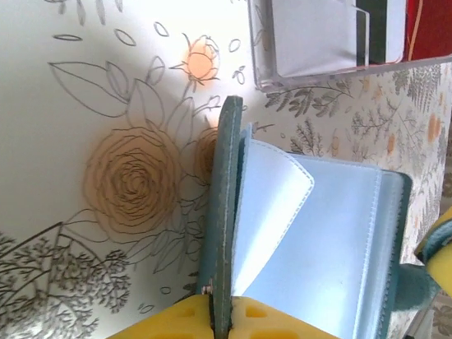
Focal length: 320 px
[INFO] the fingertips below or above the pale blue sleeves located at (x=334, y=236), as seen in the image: below
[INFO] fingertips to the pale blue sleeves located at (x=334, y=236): 6.1 cm
